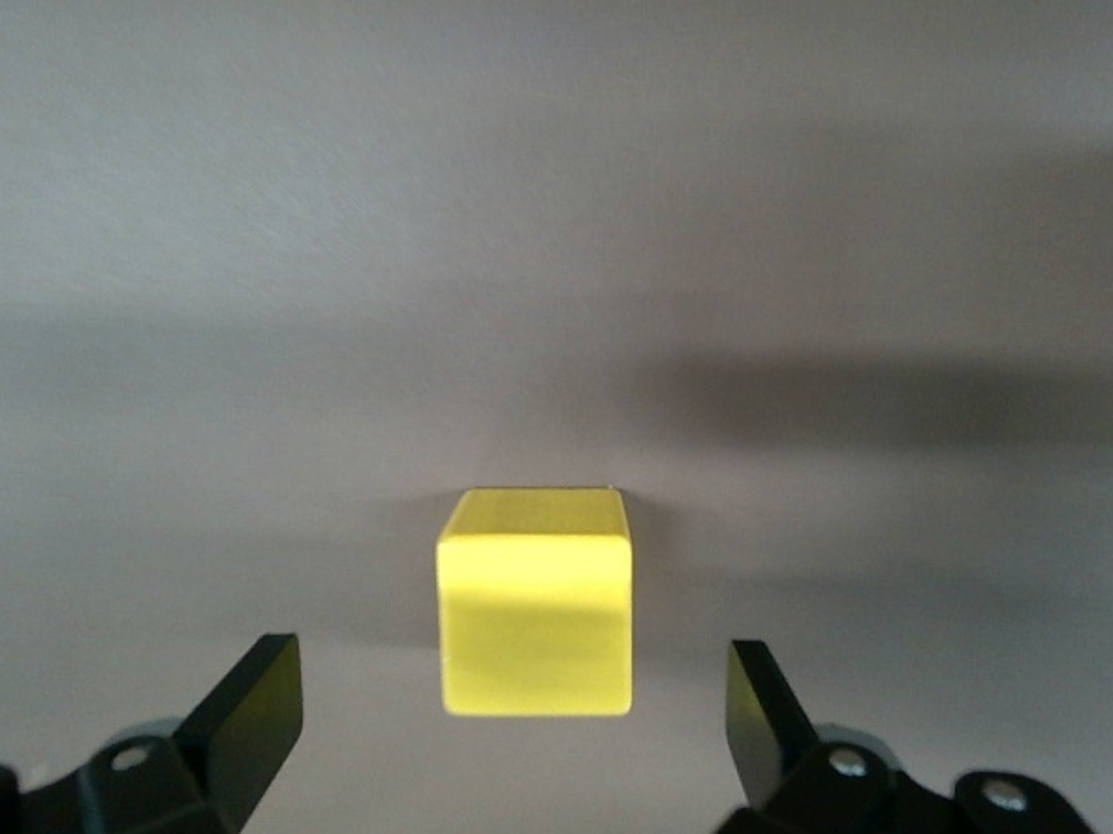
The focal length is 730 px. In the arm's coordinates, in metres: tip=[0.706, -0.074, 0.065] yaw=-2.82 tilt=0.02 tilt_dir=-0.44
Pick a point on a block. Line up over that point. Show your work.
Block: pixel (536, 602)
Going straight down, the gripper lands at: (526, 624)
Offset right in the picture ~ 0.003 m
Offset up in the picture ~ 0.005 m
Picture right, in the arm's axes = (cos(yaw), sin(yaw)) = (cos(-2.82), sin(-2.82)) = (-0.949, -0.316)
Picture up, in the arm's axes = (-sin(yaw), cos(yaw)) = (0.316, -0.949)
Move = offset right * picture right + offset up * picture up = 0.003 * (-0.949, -0.316) + 0.005 * (0.316, -0.949) = (-0.001, -0.006) m
Target = tip + move = (0.706, -0.074) + (-0.001, -0.006) = (0.705, -0.080) m
Length of the move = sqrt((-0.001)**2 + (-0.006)**2) = 0.006 m
Already lined up (within 0.02 m)? 0.006 < 0.02, so yes
